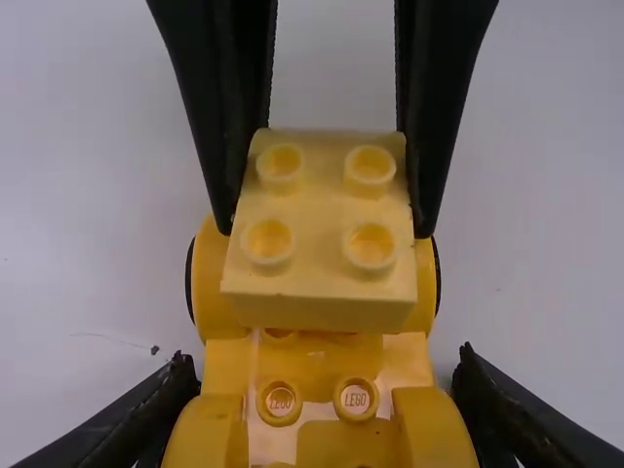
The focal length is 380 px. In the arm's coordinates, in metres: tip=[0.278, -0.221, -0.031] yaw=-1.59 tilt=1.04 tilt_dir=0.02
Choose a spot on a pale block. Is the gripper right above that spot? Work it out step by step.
Pale block: at (319, 224)
Spot straight below the gripper: (322, 375)
Gap right in the image ≈ 0.003 m
Gap up in the image ≈ 0.019 m
Image right, in the arm's axes = (cos(yaw), sin(yaw)) = (cos(-1.59), sin(-1.59)) = (-0.019, -1.000)
Image up, in the arm's axes = (-sin(yaw), cos(yaw)) = (1.000, -0.019)
Move = gap right · image right + gap up · image up = 0.003 · (-0.019, -1.000) + 0.019 · (1.000, -0.019) = (0.019, -0.003) m
Target = tip + move = (0.278, -0.221) + (0.019, -0.003) = (0.297, -0.224) m
Distance to move = √(0.019² + (-0.003)²) = 0.019 m
Lined up (within 0.02 m)? 0.019 < 0.02, so yes
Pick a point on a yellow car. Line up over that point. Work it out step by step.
Yellow car: at (321, 366)
Spot straight below the gripper: (322, 375)
Gap right in the image ≈ 0.001 m
Gap up in the image ≈ -0.001 m
Image right, in the arm's axes = (cos(yaw), sin(yaw)) = (cos(-1.59), sin(-1.59)) = (-0.019, -1.000)
Image up, in the arm's axes = (-sin(yaw), cos(yaw)) = (1.000, -0.019)
Move = gap right · image right + gap up · image up = 0.001 · (-0.019, -1.000) + (-0.001) · (1.000, -0.019) = (-0.001, -0.001) m
Target = tip + move = (0.278, -0.221) + (-0.001, -0.001) = (0.277, -0.222) m
Distance to move = √((-0.001)² + (-0.001)²) = 0.001 m
Lined up already (within 0.02 m)? 0.001 < 0.02, so yes
